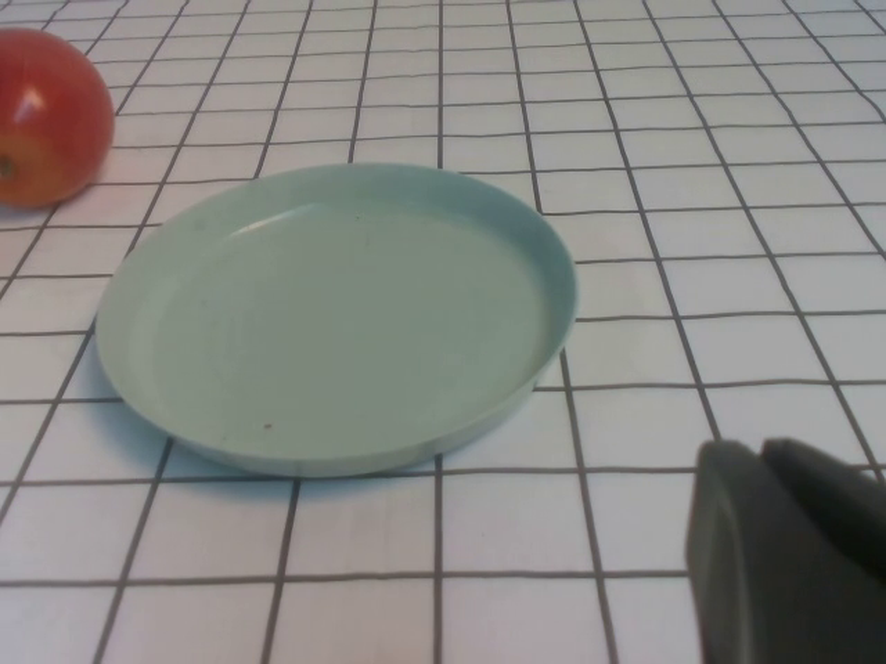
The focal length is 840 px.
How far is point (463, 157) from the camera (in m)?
0.469
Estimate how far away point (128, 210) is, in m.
0.443
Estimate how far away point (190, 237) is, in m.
0.383
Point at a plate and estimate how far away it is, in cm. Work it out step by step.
Location: (327, 321)
Endpoints: (97, 332), (574, 308)
Apparent size = √((574 - 97)² + (332 - 308)²) = 478 px
Actual size ≈ 18.6 cm
Depth = focal length · actual size / apparent size = 840 · 18.6 / 478 = 32.7 cm
